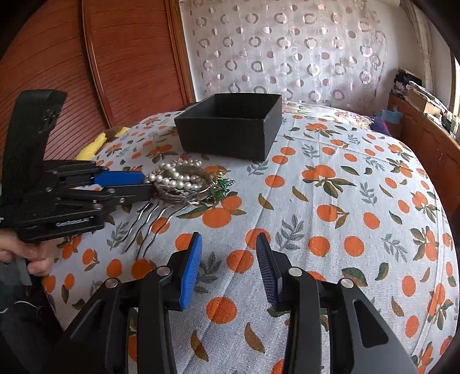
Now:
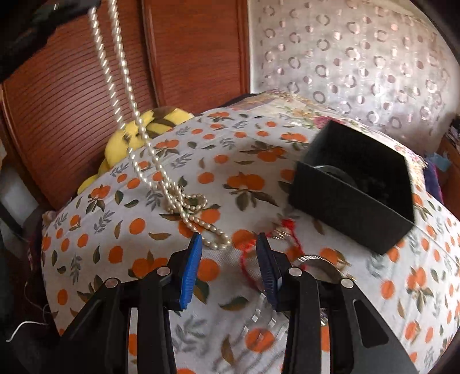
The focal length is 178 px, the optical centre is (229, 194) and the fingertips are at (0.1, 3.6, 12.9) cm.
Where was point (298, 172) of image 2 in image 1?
[180, 124]
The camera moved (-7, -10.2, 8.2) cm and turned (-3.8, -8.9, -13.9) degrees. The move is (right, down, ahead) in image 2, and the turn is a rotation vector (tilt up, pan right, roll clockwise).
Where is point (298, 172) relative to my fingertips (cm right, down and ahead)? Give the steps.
In image 1: (180, 124)
Lens distortion: too large to triangulate
Estimated depth ≈ 14.5 cm
Right of the camera ≈ 6.0 cm
Down from the camera ≈ -1.9 cm
From the fingertips = (right, down, depth) - fingertips = (6.0, -1.9, 14.5) - (0.1, 3.6, 12.9) = (5.9, -5.5, 1.6) cm
Is that point where the fingertips would close? no
